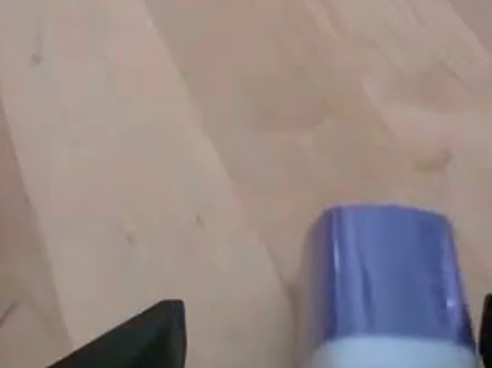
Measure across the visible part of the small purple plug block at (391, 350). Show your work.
True size: about 3.2 cm
Edge pixels: (298, 350), (476, 350)
Size in the image = 476 - 298 = 178 px
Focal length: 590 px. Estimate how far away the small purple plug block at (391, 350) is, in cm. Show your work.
Depth = focal length * true size / size in the image = 590 * 3.2 / 178 = 10.6 cm
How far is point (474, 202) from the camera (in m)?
0.15
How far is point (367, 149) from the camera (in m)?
0.16
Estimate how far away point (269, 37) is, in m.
0.17
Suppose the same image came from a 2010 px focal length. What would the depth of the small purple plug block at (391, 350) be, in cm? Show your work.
Depth = focal length * true size / size in the image = 2010 * 3.2 / 178 = 36.1 cm
